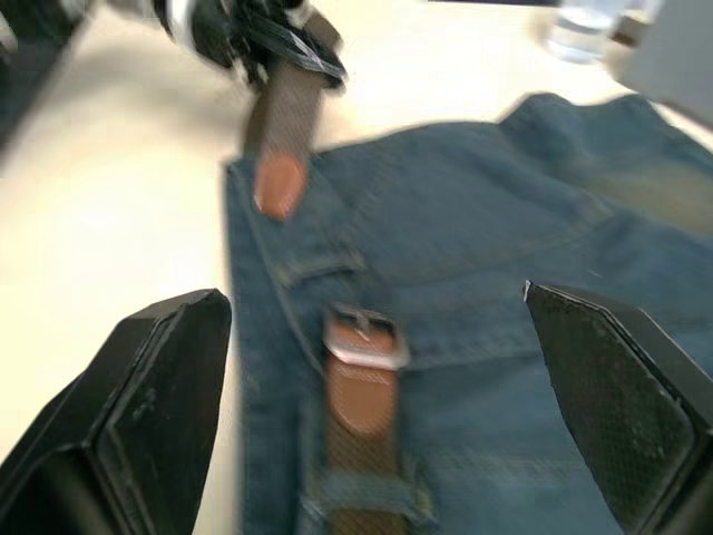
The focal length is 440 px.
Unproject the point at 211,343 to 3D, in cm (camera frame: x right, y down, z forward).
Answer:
(-2.9, 1.6, 8.8)

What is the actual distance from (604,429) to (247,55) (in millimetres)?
293

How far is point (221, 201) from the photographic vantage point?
1.006ft

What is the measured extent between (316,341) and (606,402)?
16.0cm

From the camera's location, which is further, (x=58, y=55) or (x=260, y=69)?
(x=58, y=55)

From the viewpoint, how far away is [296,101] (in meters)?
0.264

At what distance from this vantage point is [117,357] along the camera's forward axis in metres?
0.065

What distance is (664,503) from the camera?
6.0 cm

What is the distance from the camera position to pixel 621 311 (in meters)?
0.074

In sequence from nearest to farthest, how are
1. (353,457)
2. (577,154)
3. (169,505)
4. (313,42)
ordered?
(169,505) < (353,457) < (313,42) < (577,154)

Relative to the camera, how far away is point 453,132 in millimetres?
390

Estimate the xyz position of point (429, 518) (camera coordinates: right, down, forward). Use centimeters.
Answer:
(2.9, 10.0, 17.0)

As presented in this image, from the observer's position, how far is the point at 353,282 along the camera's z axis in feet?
0.825

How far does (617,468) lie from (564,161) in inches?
14.42

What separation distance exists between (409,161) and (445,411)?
0.213m

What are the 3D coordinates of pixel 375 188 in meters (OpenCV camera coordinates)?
(0.015, -0.056, 0.325)

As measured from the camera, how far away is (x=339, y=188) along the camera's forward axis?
31.2 cm

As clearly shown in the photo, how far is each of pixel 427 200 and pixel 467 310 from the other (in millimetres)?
107

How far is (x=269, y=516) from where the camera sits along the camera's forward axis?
0.554ft

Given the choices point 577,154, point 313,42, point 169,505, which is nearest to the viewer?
point 169,505

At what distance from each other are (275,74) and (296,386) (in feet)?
0.621

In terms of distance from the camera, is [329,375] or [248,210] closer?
[329,375]

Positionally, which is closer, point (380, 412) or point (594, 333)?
point (594, 333)
